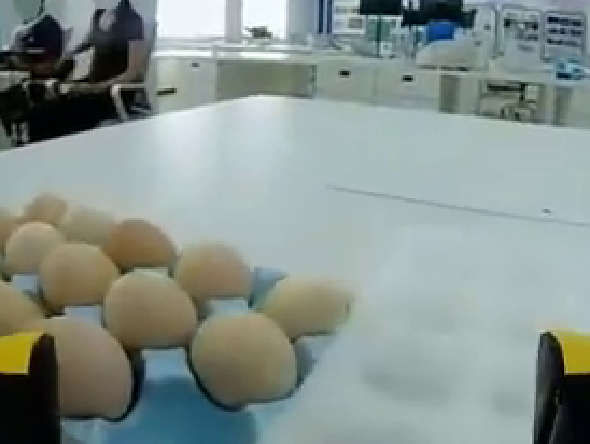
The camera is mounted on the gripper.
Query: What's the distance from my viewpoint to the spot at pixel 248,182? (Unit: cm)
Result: 52 cm.
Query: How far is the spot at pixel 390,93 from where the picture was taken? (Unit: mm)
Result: 2653 mm.
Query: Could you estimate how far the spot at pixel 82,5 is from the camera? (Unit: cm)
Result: 388 cm.
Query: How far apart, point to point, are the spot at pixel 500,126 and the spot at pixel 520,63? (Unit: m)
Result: 2.60 m.
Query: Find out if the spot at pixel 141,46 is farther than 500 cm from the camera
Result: No.
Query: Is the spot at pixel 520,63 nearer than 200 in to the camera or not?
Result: Yes.
